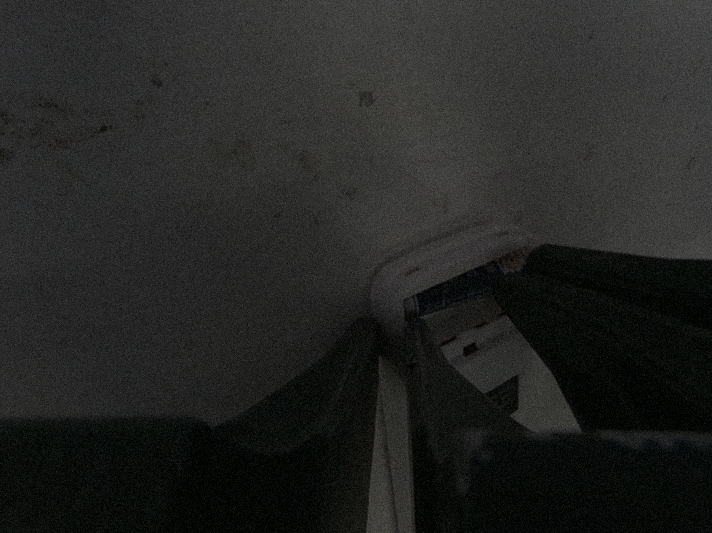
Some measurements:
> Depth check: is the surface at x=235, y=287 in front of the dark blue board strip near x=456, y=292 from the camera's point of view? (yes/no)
Yes.
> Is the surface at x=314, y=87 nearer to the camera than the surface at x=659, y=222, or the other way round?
The surface at x=314, y=87.
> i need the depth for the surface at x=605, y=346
11.2 cm.
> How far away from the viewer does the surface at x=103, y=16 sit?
9.2 cm.
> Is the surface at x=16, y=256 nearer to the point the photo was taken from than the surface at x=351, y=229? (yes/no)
Yes.
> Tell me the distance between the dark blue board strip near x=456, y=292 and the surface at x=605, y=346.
4.7 cm.
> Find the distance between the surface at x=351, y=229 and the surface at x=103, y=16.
6.8 cm.
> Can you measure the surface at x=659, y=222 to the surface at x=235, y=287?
19.1 cm.
